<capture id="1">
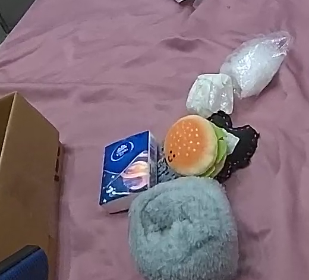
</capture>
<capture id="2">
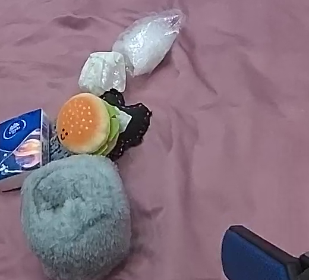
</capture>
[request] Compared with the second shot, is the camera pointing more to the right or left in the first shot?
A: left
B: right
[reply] A
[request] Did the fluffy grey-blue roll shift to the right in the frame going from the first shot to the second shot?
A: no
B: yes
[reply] A
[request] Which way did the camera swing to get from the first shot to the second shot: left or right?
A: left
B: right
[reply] B
